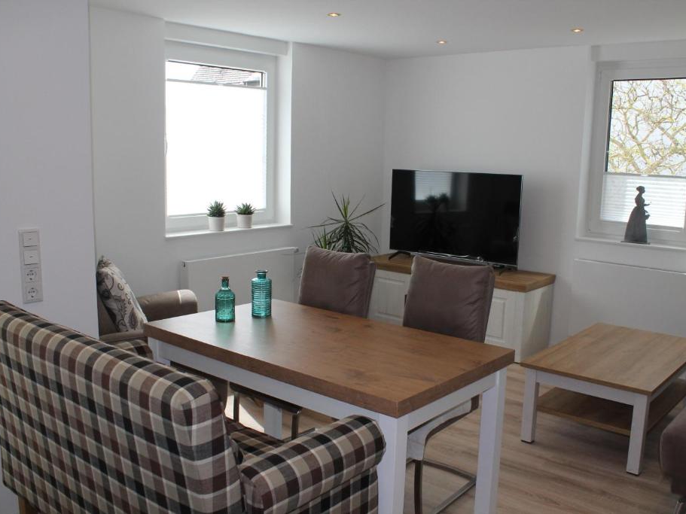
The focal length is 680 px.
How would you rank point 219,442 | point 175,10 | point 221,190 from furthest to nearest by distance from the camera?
point 221,190
point 175,10
point 219,442

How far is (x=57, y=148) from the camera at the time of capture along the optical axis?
2.49 meters

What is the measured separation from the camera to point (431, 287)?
322 centimetres

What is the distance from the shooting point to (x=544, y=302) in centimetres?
549

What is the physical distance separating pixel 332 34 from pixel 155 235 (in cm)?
198

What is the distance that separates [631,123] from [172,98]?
3529 millimetres

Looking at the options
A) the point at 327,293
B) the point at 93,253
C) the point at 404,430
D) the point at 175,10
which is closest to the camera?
the point at 404,430

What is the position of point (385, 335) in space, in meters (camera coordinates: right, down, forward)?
(0.18, 0.34, 2.89)

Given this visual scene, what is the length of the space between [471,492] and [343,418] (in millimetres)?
1340

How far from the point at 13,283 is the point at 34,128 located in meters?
0.56

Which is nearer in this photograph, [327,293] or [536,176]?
[327,293]

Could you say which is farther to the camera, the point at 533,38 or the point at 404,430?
the point at 533,38

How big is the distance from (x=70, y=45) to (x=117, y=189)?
2.16 m

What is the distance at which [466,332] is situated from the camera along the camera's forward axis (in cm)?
309

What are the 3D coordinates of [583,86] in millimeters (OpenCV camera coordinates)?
(1879, -1331, 5262)

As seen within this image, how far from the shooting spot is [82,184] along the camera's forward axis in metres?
2.57

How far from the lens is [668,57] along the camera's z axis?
4.97 m

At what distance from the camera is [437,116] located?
241 inches

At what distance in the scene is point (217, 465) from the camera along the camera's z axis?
163 cm

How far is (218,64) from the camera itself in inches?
206

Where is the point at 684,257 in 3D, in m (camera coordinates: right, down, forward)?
(2.53, 0.01, 4.96)

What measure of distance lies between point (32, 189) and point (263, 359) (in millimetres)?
1037
